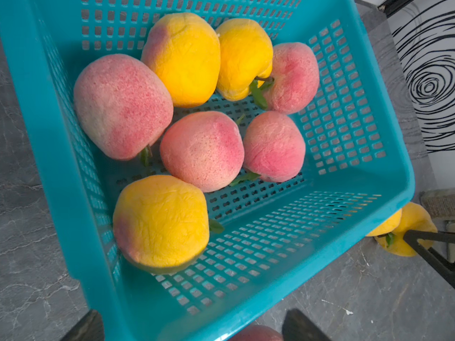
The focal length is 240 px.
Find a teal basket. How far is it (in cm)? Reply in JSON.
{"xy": [70, 17], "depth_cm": 18.7}
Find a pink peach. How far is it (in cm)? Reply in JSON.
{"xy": [122, 97], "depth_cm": 16.2}
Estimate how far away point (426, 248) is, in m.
0.33
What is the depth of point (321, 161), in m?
0.34
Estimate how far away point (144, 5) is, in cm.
20.7
